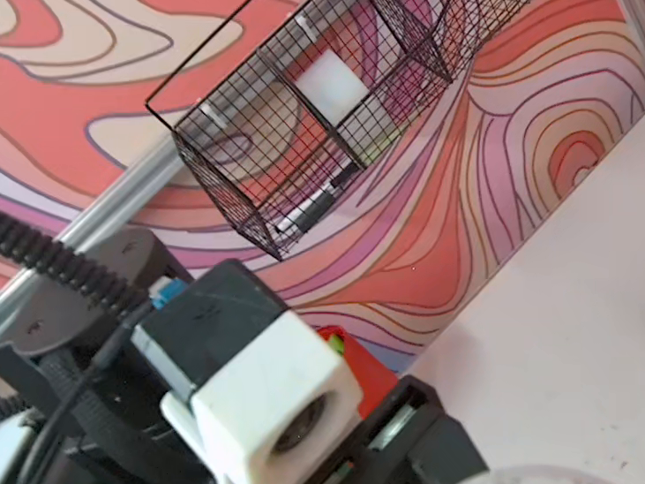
(1) What's the distance to the spot at pixel (579, 230) from the camera position? Round it.
Solution: About 27 inches
(2) Out of the spot at pixel (243, 472) and the spot at pixel (129, 218), which is closer in?
Solution: The spot at pixel (243, 472)
(3) Estimate the distance between the camera and the spot at pixel (469, 136). Round it.
Solution: About 30 inches
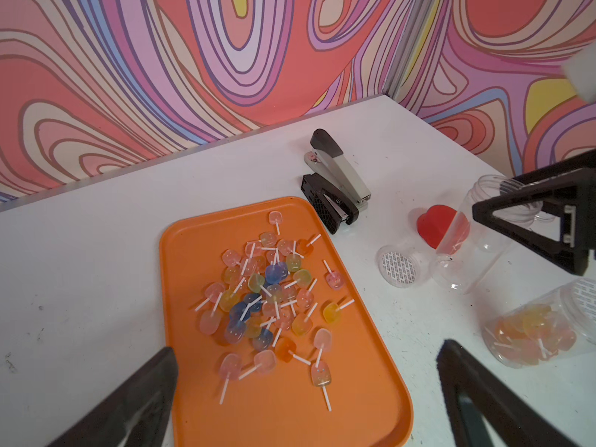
(4) What's the distance to the spot at pixel (90, 62) from the camera position? Round it.
Solution: About 13 inches
(5) Out of the spot at pixel (170, 128) and the spot at pixel (311, 358), which is closer in?
Solution: The spot at pixel (311, 358)
(6) Estimate the distance between the camera and the spot at pixel (176, 285). Round it.
Solution: About 12 inches
